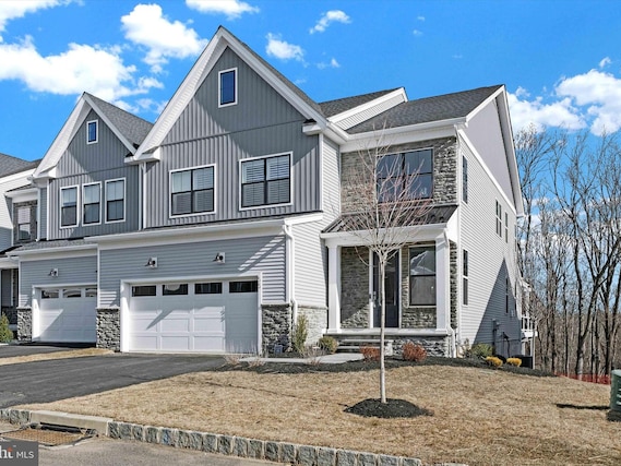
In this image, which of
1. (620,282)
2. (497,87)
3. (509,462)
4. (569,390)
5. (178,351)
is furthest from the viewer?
(620,282)

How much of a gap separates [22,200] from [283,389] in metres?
22.0

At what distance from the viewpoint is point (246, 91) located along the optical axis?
67.4 feet

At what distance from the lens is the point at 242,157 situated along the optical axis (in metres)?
20.3

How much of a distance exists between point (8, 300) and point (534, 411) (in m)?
24.6

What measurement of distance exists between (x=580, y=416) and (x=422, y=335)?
298 inches

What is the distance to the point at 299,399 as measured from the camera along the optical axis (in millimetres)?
10446

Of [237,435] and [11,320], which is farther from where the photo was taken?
[11,320]

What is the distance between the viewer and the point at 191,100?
21542mm

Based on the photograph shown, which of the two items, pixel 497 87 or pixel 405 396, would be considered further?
pixel 497 87

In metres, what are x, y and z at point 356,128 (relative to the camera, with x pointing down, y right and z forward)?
(-3.49, 1.53, 20.86)

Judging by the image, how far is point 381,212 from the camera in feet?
39.2

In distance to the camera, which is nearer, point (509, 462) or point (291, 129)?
point (509, 462)

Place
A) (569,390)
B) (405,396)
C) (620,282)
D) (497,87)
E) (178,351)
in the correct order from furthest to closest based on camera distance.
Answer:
(620,282) → (497,87) → (178,351) → (569,390) → (405,396)

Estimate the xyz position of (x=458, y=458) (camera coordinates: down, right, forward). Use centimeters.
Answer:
(251, 165, 696)

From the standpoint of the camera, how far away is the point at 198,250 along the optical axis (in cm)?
1871

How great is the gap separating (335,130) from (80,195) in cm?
1125

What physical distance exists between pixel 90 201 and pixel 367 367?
1516 cm

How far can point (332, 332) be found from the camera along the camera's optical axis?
18452 mm

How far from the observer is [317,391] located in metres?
11.2

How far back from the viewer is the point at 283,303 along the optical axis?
17.1 meters

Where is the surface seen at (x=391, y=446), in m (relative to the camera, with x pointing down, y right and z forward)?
(2.55, 0.96, 7.45)

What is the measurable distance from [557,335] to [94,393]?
39478 mm
